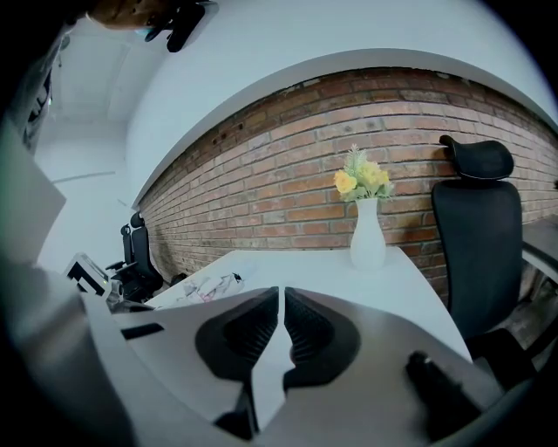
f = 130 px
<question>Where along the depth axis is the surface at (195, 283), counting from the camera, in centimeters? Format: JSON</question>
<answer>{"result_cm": 20.3}</answer>
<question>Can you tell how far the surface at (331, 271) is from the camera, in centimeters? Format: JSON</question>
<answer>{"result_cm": 38.0}</answer>
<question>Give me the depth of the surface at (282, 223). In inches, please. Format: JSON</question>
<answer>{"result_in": 22.9}</answer>
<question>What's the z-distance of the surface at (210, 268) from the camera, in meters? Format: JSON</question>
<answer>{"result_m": 0.550}</answer>
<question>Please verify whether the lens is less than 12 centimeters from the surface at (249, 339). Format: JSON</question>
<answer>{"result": true}</answer>
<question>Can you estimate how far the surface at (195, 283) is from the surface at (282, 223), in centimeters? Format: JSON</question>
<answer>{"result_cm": 42.6}</answer>
